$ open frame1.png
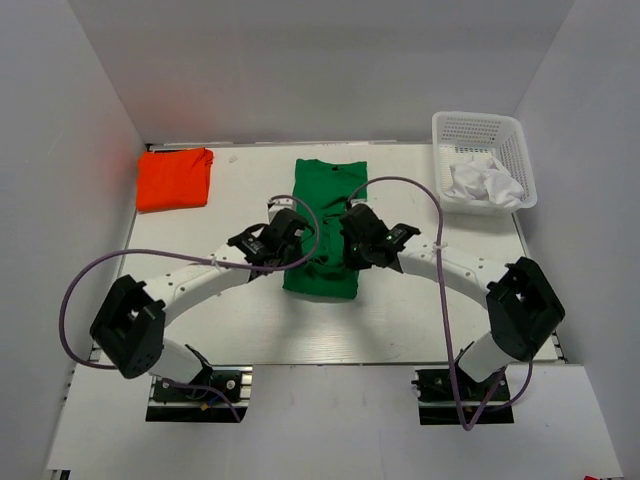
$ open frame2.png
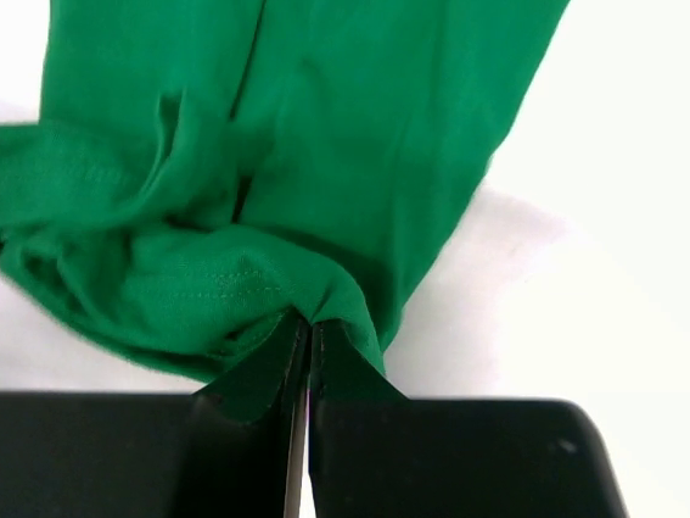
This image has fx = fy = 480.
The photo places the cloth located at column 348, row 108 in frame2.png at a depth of 18.7 cm.
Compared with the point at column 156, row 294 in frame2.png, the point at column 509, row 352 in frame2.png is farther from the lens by 8.3 cm.
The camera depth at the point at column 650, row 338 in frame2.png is 20.9 cm.
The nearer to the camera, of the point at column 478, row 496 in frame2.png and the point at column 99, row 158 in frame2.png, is the point at column 478, row 496 in frame2.png.
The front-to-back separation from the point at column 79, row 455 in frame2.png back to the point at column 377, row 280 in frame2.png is 17.1 cm.
